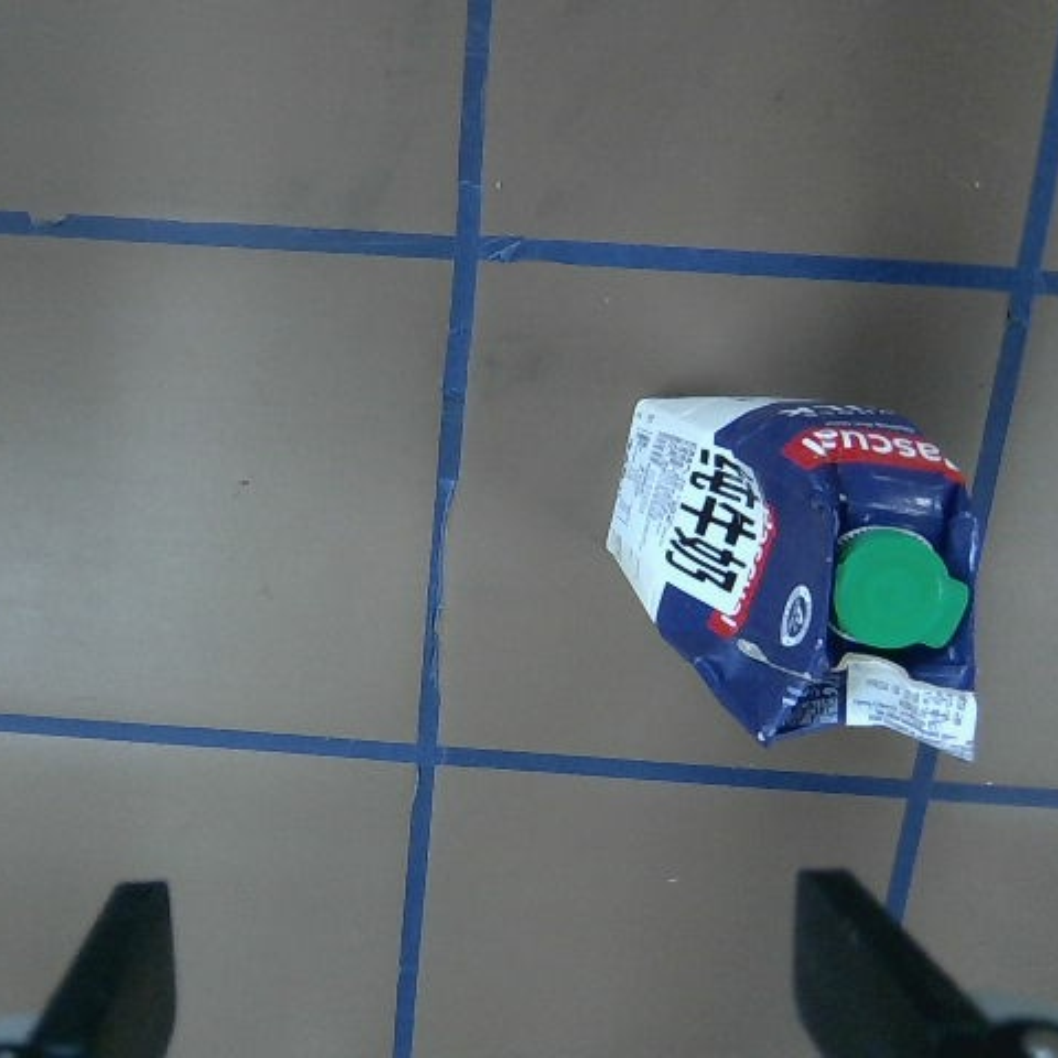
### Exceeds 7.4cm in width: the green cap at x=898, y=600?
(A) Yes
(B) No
(B) No

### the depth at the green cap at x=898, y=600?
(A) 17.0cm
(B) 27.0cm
(B) 27.0cm

